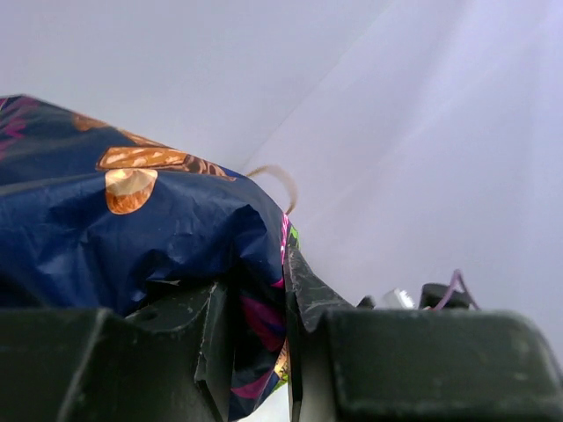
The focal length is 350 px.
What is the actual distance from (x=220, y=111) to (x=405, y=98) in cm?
40.8

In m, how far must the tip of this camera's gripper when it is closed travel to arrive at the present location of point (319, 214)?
0.771

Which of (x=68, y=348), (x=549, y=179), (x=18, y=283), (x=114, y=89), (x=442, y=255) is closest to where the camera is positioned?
(x=68, y=348)

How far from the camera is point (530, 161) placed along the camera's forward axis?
26.21 inches

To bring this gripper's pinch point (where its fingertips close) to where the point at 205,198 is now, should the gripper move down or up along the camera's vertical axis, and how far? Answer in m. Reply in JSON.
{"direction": "up", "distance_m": 0.021}

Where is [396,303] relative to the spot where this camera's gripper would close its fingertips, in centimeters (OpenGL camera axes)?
(17.9, -11.1, -34.2)

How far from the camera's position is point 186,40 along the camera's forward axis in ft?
1.566

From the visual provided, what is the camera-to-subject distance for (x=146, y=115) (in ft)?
1.816

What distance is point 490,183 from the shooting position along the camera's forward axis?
709 mm

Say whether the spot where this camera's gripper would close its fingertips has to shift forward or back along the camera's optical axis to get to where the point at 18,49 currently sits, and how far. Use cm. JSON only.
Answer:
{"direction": "forward", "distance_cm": 19.5}

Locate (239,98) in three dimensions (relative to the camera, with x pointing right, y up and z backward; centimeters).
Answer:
(-7.1, 23.3, -69.5)

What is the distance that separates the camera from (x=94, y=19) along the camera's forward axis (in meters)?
0.368

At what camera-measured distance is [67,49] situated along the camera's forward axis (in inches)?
14.79

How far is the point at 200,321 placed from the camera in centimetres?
6.9

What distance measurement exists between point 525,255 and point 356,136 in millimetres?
437

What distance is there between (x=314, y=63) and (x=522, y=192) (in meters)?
0.509

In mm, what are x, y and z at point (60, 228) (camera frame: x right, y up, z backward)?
(-55, -4, -88)

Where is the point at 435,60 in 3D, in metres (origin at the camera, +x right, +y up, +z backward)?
(0.339, 0.325, -0.720)

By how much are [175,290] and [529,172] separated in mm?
786

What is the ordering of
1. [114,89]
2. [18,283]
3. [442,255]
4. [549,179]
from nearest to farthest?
[18,283]
[114,89]
[549,179]
[442,255]

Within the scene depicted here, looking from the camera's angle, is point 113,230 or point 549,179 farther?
point 549,179

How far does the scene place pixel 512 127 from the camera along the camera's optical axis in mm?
671

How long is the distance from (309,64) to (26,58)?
549 millimetres

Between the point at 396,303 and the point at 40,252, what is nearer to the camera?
the point at 40,252

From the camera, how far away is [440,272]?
0.793 m

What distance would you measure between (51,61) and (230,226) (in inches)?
15.78

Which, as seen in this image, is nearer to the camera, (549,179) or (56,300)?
(56,300)
